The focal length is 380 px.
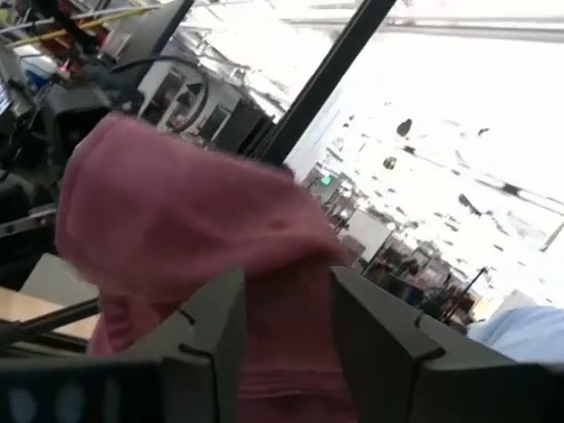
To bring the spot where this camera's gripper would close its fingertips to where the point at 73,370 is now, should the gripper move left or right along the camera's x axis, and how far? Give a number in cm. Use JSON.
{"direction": "left", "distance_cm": 2.2}

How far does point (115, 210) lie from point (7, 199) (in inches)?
7.05

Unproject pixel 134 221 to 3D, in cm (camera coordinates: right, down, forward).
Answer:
(-5.1, 0.3, 12.8)

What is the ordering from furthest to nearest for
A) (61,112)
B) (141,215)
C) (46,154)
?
(46,154) > (61,112) > (141,215)

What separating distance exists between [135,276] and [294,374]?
6.7cm

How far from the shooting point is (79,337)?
65.3 centimetres

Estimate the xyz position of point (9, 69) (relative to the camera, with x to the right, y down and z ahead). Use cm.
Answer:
(-32.5, -17.0, 43.2)

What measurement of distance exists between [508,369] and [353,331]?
0.04 meters

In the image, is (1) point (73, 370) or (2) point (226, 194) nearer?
(1) point (73, 370)

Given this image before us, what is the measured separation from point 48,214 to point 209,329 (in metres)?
0.26

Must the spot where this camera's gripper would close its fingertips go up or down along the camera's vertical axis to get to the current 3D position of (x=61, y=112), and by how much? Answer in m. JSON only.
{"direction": "up", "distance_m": 0.095}

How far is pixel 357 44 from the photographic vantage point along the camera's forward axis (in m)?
0.60

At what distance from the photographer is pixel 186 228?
130 millimetres

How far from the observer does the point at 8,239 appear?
25.5cm

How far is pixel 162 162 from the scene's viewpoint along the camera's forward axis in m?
0.13

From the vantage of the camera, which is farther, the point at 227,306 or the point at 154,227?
the point at 154,227

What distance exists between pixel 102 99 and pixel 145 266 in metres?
0.21

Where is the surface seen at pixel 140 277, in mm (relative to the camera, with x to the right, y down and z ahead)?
(-49, 23, 129)

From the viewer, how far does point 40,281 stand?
74.9 centimetres

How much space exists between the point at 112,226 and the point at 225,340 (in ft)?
0.26

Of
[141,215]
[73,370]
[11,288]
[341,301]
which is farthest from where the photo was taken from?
[11,288]

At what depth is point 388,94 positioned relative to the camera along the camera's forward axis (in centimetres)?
419.8

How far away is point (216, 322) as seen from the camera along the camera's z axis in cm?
6.9

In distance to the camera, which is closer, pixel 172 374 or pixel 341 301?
pixel 172 374

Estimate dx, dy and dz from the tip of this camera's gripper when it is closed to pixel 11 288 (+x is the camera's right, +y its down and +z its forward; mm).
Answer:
(-508, 123, 560)

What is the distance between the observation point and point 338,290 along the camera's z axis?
0.10m

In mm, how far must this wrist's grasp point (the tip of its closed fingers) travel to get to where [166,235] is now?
49
